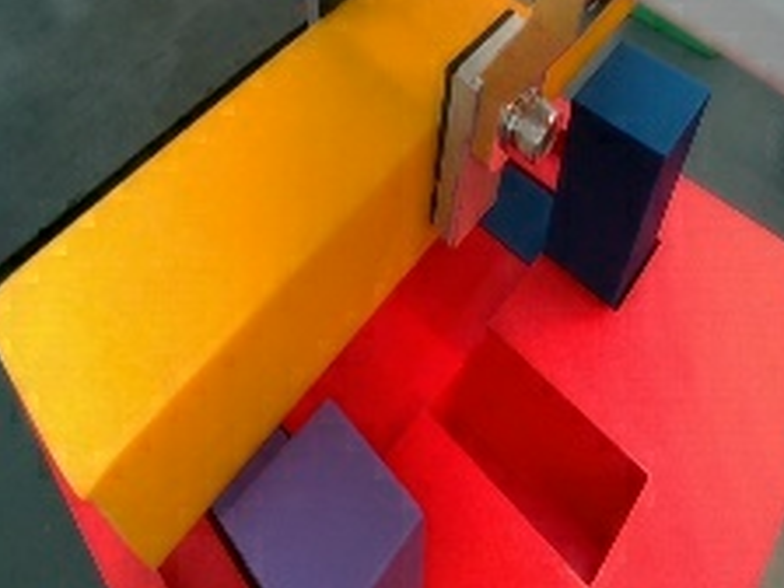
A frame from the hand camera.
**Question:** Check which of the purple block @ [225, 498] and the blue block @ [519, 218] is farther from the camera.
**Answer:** the blue block

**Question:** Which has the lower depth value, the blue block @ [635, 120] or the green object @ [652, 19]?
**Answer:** the blue block

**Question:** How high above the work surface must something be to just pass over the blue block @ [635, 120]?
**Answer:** 11.0 centimeters

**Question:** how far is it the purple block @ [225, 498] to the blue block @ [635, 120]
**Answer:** 13.7 centimeters

